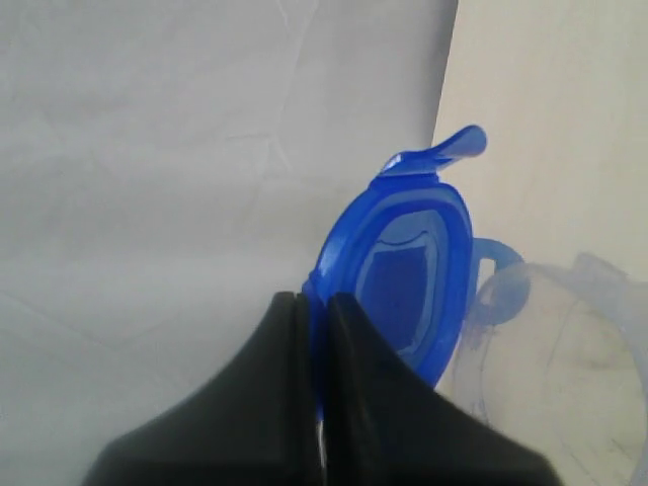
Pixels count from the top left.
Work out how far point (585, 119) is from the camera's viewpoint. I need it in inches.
14.2
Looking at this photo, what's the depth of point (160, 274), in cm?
51.6
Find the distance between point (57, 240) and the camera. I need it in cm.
48.9
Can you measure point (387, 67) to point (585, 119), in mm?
243
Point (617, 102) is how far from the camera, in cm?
33.6
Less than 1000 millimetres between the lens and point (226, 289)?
yes
